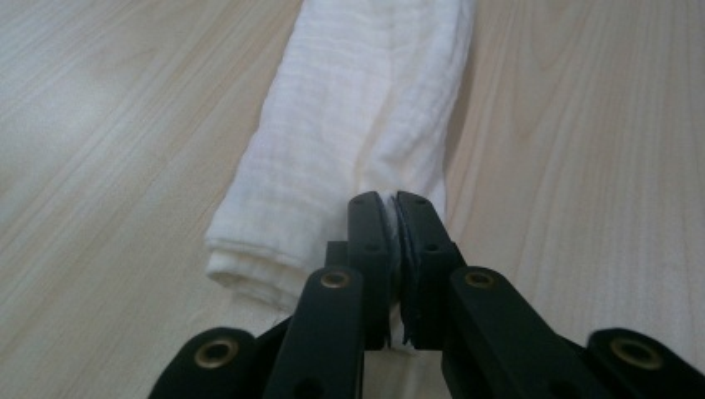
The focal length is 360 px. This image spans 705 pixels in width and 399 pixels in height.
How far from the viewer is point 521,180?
129 millimetres

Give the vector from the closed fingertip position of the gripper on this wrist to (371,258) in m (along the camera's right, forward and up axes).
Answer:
(-0.006, -0.037, -0.005)

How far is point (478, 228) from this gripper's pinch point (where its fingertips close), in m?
0.033

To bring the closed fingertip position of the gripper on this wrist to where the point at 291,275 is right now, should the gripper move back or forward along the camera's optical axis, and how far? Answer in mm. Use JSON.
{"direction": "back", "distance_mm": 23}

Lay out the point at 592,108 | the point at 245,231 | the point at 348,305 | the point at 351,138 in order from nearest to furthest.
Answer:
the point at 348,305 < the point at 245,231 < the point at 351,138 < the point at 592,108

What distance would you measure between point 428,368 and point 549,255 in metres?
0.053

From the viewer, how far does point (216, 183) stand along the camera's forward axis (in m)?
0.132

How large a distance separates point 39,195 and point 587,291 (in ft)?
0.621

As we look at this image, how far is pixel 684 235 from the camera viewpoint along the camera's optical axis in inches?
4.59

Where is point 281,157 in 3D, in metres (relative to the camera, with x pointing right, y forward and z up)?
(-0.021, 0.107, 0.013)

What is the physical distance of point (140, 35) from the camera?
0.171 m

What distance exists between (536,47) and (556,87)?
0.025 meters

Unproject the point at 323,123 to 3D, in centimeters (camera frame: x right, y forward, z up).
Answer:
(-1.0, 12.1, 2.5)

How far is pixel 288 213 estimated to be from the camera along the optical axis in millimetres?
96

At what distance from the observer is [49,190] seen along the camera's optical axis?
0.131 meters

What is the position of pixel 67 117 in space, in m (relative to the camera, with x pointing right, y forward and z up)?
(-0.117, 0.147, 0.034)

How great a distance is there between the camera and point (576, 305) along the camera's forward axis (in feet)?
0.353

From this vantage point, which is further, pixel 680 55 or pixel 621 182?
pixel 680 55

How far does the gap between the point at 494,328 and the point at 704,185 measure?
0.123m

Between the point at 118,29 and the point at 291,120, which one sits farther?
the point at 118,29

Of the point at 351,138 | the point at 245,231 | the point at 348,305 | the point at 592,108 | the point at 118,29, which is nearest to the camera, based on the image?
the point at 348,305

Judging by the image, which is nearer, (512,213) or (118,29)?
(512,213)

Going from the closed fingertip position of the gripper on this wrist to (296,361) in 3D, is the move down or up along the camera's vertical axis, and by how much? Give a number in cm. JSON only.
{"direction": "down", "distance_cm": 1.6}

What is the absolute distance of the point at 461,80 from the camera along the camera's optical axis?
150mm

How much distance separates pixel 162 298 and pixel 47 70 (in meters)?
0.127

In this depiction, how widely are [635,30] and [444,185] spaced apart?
13.2 centimetres

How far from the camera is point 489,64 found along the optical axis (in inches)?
6.16
